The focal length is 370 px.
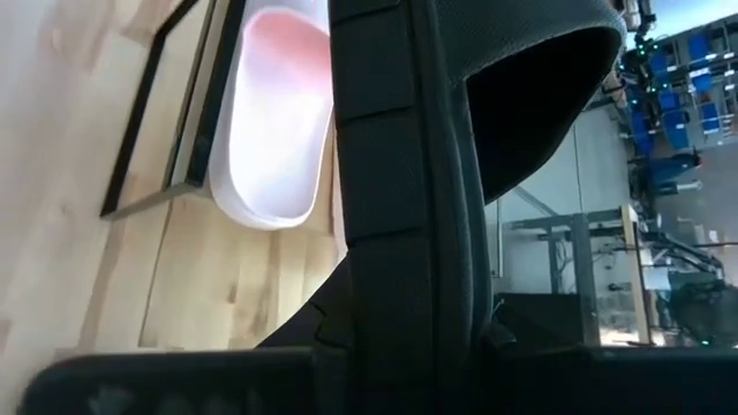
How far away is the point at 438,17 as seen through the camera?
0.08 metres

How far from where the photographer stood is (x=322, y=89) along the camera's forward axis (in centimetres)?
29.9

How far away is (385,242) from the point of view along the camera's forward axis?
0.07 m

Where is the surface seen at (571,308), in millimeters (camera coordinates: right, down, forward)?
(1394, 697, 2537)

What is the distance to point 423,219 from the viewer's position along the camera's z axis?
0.07 m

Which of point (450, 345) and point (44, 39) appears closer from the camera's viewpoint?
point (450, 345)

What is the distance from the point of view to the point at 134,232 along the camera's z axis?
34.6 centimetres

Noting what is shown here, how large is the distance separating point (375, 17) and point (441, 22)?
0.01 metres

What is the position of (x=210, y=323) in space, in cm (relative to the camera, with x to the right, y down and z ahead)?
(-16.1, 12.1, 38.4)

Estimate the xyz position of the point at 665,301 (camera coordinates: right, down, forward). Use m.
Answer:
(1.953, 0.622, 2.420)

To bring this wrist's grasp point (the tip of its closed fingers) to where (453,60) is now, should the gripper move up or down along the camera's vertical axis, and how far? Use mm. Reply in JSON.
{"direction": "up", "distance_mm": 49}

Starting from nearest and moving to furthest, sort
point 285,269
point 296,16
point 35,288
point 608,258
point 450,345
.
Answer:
point 450,345 < point 296,16 < point 35,288 < point 285,269 < point 608,258

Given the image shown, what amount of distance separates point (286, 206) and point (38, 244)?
21.2 centimetres

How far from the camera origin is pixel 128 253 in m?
0.34

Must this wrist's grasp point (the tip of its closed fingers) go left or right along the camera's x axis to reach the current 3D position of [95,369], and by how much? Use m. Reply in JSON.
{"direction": "left", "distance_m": 0.036}

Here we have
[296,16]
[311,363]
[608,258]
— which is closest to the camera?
[311,363]

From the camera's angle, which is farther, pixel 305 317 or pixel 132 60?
pixel 132 60

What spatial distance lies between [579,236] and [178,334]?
3.10 meters

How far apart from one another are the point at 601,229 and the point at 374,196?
324.3 centimetres

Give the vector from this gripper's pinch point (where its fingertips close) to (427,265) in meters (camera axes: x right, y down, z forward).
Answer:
(0.000, -0.008, -0.044)

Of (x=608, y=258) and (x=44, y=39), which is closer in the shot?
(x=44, y=39)

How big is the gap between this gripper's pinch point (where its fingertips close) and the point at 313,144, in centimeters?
19.7

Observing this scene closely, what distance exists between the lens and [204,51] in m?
0.26

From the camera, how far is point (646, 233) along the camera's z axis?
8.794ft

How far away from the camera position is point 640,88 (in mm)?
3313

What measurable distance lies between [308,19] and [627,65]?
3903 mm

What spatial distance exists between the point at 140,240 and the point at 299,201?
0.19m
